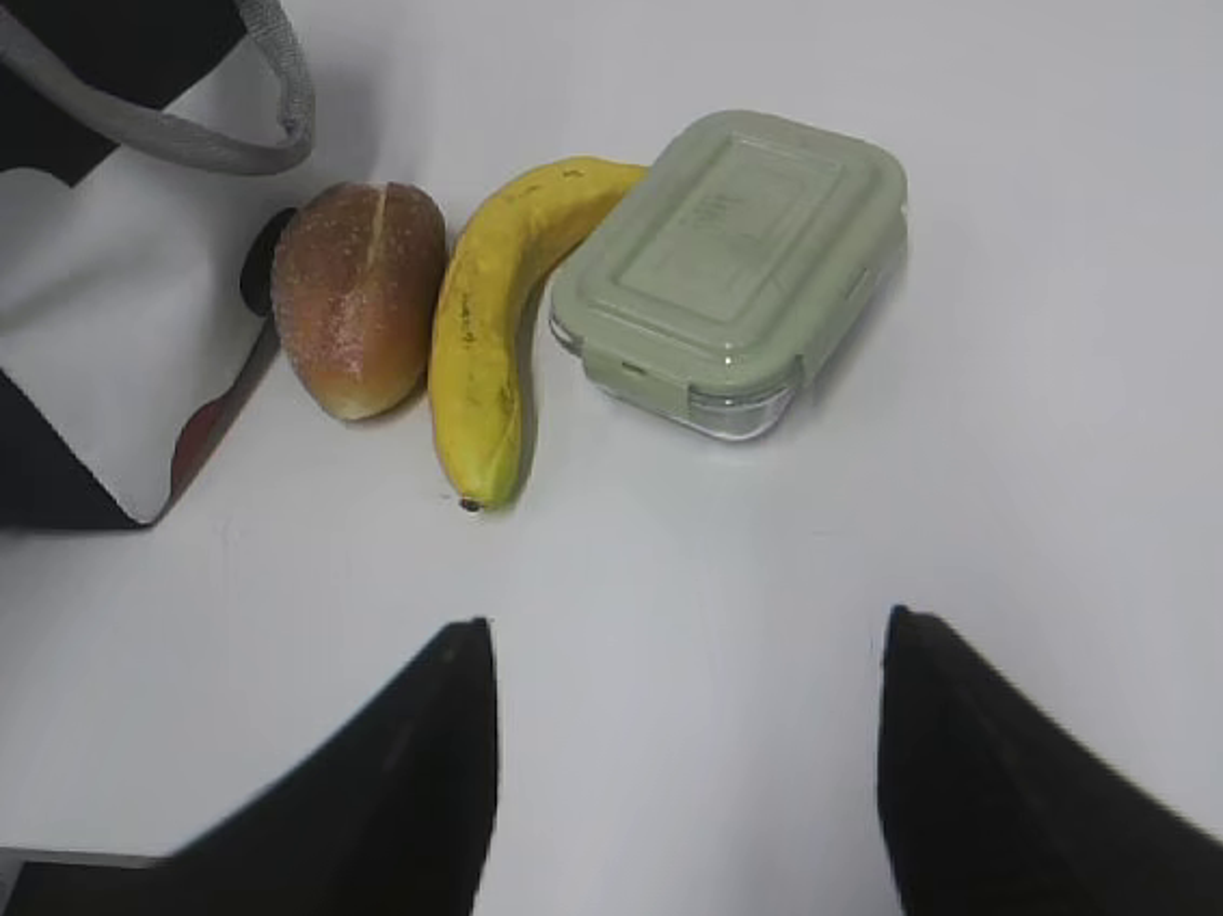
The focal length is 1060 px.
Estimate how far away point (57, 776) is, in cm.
36.6
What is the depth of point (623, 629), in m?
0.378
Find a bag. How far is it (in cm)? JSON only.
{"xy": [132, 206], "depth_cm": 38.6}
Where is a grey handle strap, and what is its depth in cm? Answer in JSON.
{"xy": [165, 137], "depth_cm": 36.6}
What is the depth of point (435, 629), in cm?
38.6
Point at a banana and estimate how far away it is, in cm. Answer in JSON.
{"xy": [549, 208], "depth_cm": 46.4}
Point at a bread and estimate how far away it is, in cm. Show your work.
Pixel: (361, 251)
Opposite edges: (359, 184), (359, 418)
Span in pixels = 418 - 184 = 234 px
True span ~ 9.7 cm
Depth = focal length * true span / span in pixels = 1060 * 9.7 / 234 = 43.9 cm
